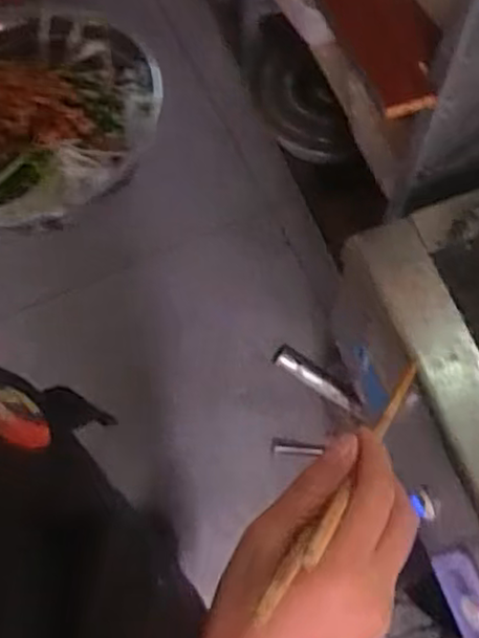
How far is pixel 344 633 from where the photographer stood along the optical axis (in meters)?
0.332

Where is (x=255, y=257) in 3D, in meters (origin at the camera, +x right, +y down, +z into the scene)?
(0.034, -0.130, 1.440)

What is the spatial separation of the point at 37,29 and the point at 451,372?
51.0 centimetres

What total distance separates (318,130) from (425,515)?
73.8 cm

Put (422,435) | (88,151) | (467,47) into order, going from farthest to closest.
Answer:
(422,435), (467,47), (88,151)

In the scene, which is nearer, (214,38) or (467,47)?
(467,47)

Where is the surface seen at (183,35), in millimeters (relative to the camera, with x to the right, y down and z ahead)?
(-123, -624, 1491)

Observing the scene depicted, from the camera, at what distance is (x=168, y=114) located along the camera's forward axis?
147.3cm

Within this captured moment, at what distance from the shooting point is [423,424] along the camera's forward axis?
82.5cm

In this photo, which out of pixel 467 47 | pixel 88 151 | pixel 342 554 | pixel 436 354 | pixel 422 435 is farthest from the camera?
pixel 422 435

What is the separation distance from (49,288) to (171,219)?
27.8cm

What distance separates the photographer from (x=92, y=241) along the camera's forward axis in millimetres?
1486

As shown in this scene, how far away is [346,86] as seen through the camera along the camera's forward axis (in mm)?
955

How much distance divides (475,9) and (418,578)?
2.470 ft

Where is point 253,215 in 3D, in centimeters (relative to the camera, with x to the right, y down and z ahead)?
(2.9, -21.6, 143.7)

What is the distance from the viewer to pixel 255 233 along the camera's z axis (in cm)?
143.8

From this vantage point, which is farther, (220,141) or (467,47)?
(220,141)

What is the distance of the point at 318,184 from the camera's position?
4.466 feet

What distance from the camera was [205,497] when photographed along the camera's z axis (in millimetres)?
1418

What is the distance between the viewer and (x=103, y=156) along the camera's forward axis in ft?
1.647

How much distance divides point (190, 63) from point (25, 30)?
0.984m

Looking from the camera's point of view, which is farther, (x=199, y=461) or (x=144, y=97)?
(x=199, y=461)

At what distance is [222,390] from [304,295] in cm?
24.5
